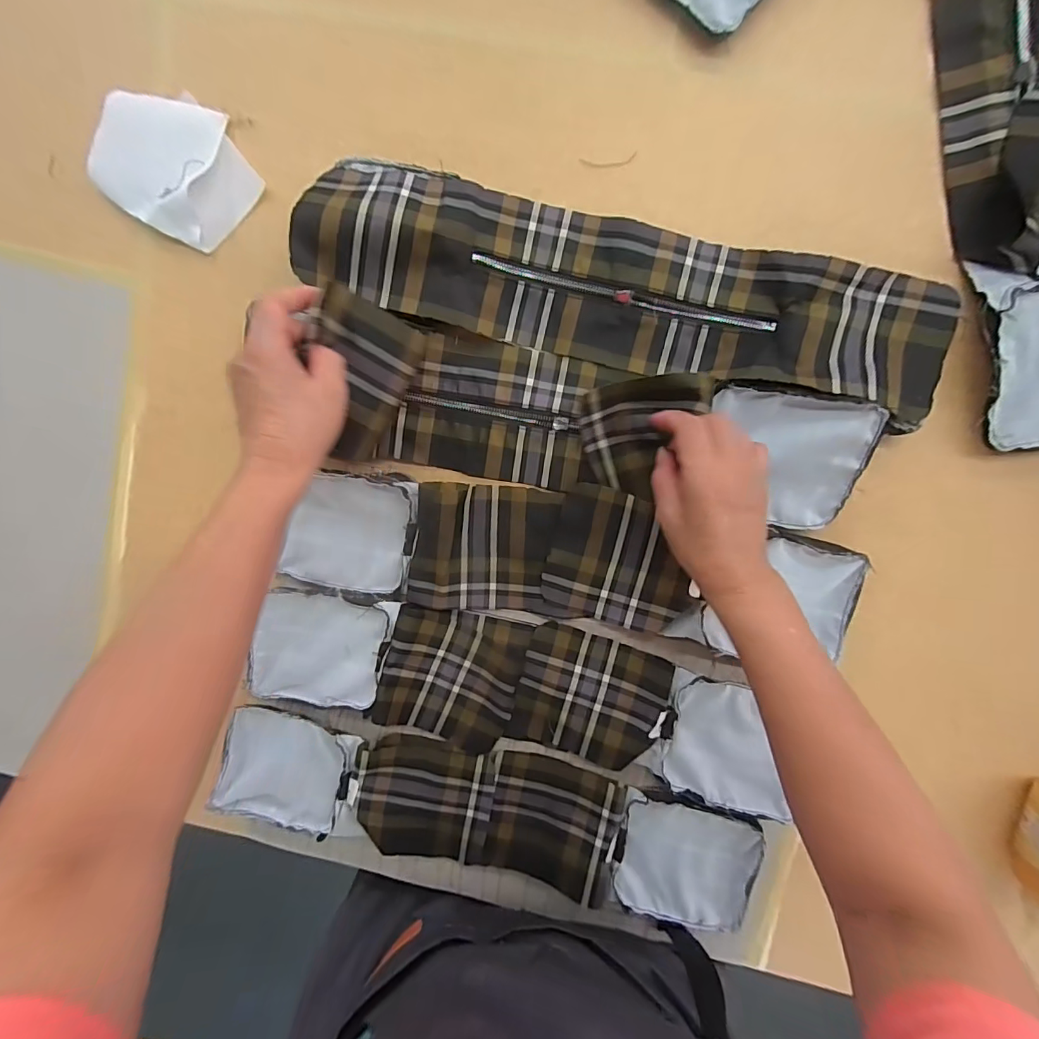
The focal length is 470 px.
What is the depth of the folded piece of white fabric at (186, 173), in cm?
42.5
